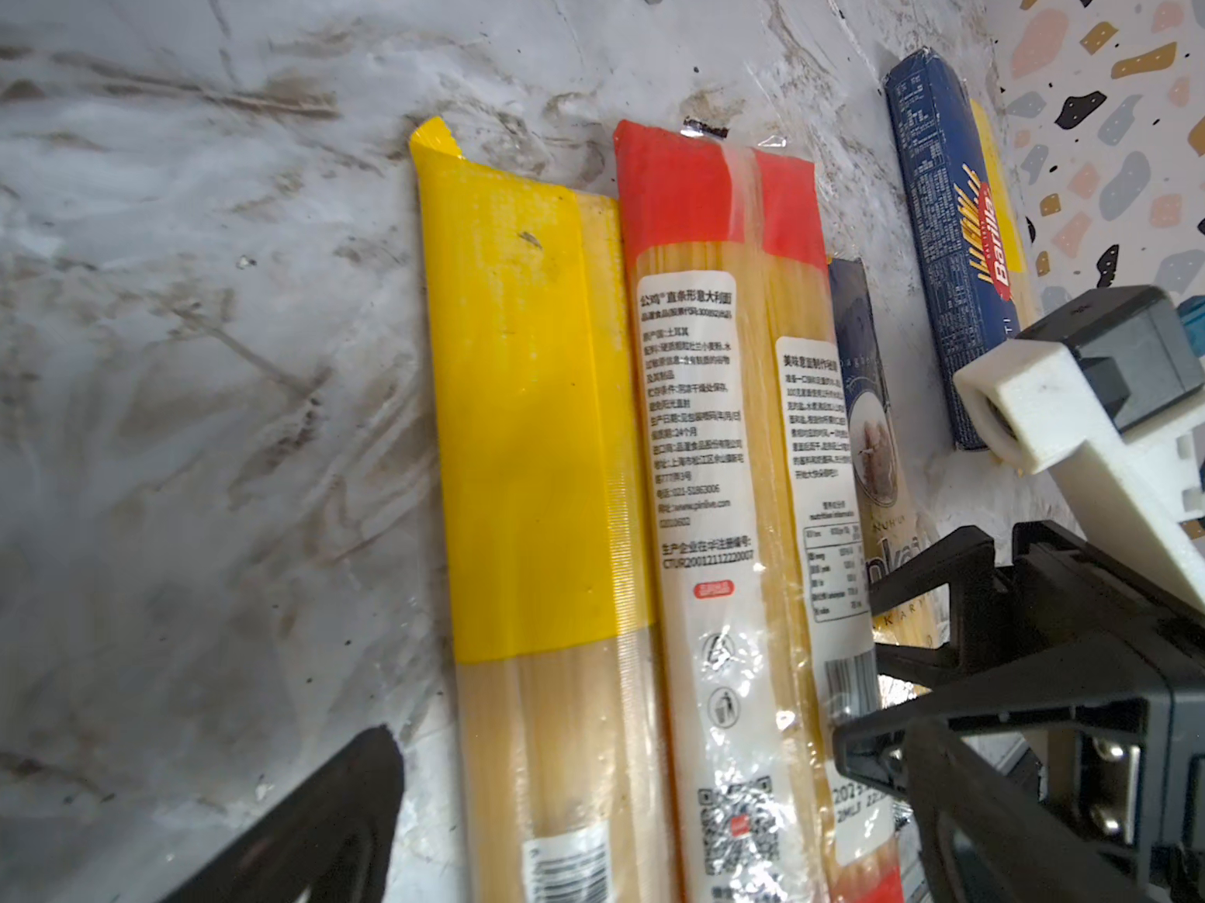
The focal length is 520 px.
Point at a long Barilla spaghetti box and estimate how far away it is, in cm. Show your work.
Location: (952, 202)
Opposite edges: (918, 255), (1003, 239)
Apparent span = √((1003 − 918)² + (255 − 239)²) = 86 px
True span ≈ 6.1 cm
Distance from the camera = focal length × true span ÷ apparent span = 520 × 6.1 ÷ 86 = 36.9 cm
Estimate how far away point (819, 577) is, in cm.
17.9
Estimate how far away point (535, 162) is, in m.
0.199
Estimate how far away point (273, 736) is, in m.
0.131
